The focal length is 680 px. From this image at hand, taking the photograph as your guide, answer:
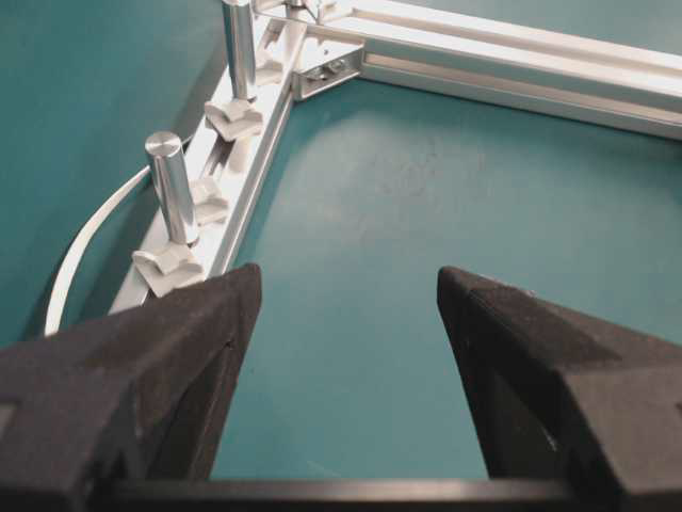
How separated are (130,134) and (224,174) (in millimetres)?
73

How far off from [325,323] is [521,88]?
16.4cm

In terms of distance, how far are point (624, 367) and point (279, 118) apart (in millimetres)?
252

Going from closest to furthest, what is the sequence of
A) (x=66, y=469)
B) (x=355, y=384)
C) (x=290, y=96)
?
(x=66, y=469) → (x=355, y=384) → (x=290, y=96)

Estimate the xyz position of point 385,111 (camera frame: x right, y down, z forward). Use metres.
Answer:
(0.029, -0.071, 0.346)

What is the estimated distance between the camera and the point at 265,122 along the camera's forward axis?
0.299 metres

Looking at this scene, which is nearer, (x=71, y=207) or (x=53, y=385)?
(x=53, y=385)

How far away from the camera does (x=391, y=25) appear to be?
1.119 ft

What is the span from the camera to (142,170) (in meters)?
0.315

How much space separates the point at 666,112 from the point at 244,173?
21.6 centimetres

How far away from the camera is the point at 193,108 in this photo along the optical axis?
339 millimetres

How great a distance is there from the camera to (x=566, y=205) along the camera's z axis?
0.318m

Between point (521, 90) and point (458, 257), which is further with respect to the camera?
point (521, 90)

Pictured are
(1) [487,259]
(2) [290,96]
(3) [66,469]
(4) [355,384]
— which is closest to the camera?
(3) [66,469]

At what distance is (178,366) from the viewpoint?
0.104 m

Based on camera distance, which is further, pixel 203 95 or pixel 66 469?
pixel 203 95

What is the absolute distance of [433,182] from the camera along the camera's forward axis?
0.321 m

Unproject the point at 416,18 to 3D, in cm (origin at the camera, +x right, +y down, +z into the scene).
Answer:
(4.4, -11.6, 33.8)

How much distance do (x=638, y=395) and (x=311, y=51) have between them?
0.275 meters

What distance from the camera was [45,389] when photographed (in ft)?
0.293

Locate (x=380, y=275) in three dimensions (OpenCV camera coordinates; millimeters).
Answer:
(22, 10, 291)

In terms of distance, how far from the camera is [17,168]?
31.2 cm

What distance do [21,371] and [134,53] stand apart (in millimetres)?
301
